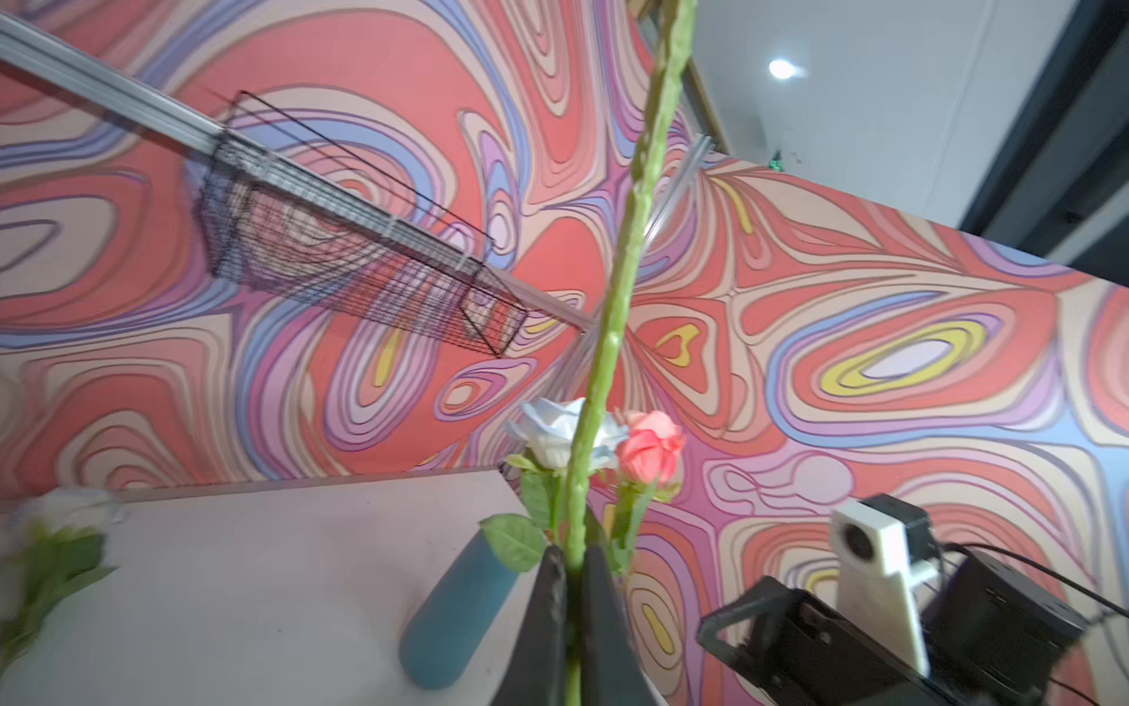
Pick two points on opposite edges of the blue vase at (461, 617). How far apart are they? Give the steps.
Physical size ≈ 8.8 cm
Edge pixels: (429, 594), (484, 633)
Size in the image = √((484 - 429)² + (633 - 594)²) = 67 px
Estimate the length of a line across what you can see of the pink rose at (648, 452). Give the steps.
Physical size ≈ 5.5 cm
Edge pixels: (640, 482), (660, 411)
Size in the image = √((660 - 640)² + (482 - 411)²) = 74 px
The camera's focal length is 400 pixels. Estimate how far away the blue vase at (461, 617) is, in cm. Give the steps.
Distance = focal length · physical size / size in the image = 400 · 8.8 / 67 = 52.5 cm
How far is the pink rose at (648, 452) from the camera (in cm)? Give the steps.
Distance = focal length · physical size / size in the image = 400 · 5.5 / 74 = 29.7 cm
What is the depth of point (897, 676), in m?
0.225
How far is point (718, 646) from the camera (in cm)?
25.8
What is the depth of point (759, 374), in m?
0.792
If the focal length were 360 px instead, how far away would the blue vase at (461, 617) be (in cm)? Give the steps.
Distance = focal length · physical size / size in the image = 360 · 8.8 / 67 = 47.3 cm
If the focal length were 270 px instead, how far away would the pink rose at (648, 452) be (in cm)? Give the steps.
Distance = focal length · physical size / size in the image = 270 · 5.5 / 74 = 20.1 cm
